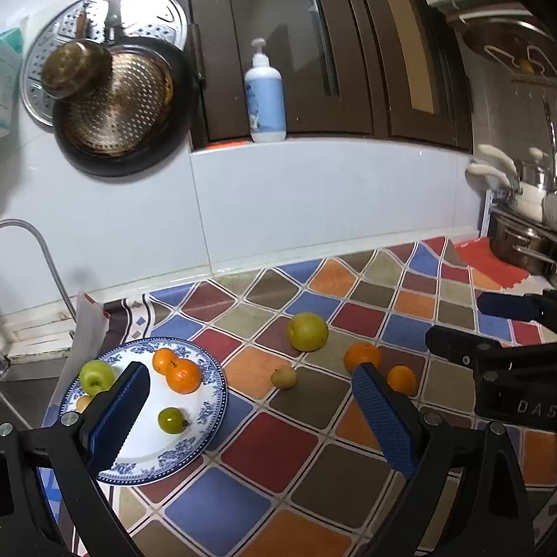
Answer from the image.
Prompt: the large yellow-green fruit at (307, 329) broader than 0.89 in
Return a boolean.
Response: True

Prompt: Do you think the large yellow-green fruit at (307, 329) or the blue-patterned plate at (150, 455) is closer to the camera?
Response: blue-patterned plate

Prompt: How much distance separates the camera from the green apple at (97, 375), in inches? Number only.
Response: 10.4

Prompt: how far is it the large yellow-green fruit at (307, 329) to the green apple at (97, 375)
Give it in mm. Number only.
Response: 257

